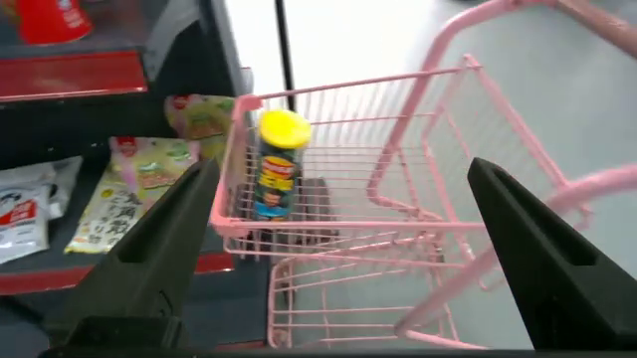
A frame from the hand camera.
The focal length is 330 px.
Question: Please compute the straight-line distance between the point at (x=21, y=220) and the point at (x=539, y=17). Report lengths in m. No need to be exact. Just the number.
Answer: 3.53

Question: Quick check: how far is the point at (x=525, y=39) from the point at (x=212, y=299) in m? No need to be exact. Just the number.
Answer: 2.81

Question: What's the z-distance of the point at (x=21, y=220) from the camera in m? No need to be exact. Just the number.
Answer: 0.67

